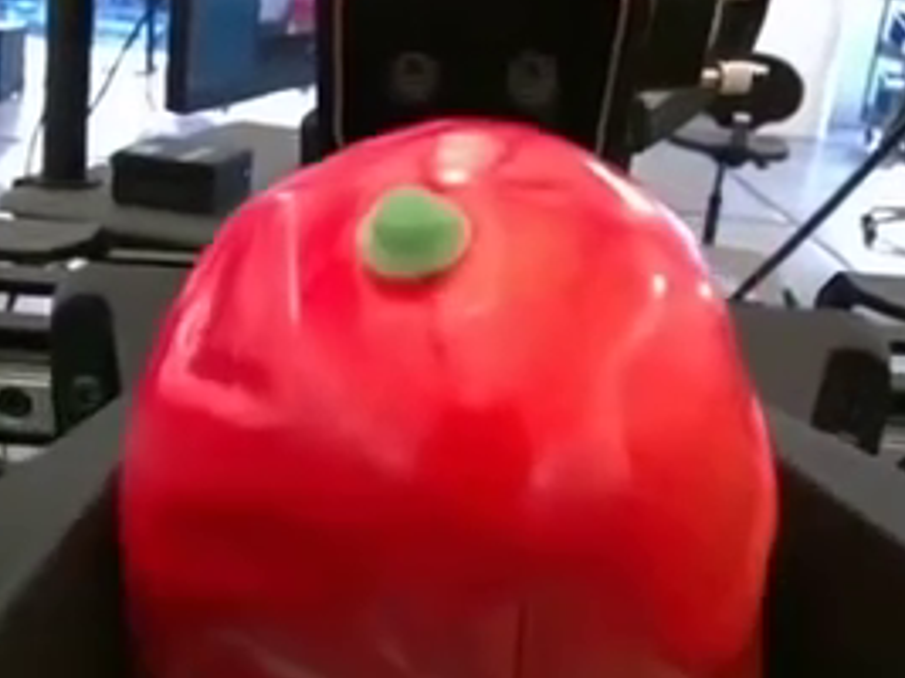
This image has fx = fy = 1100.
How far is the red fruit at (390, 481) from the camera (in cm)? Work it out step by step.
Actual size: about 4.7 cm
Endpoints: (123, 481), (771, 481)
Size in pixels = 771 - 123 = 648 px
Depth = focal length * actual size / size in pixels = 1100 * 4.7 / 648 = 8.0 cm
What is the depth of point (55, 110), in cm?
114.1
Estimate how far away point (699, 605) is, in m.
0.074
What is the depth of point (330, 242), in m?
0.081
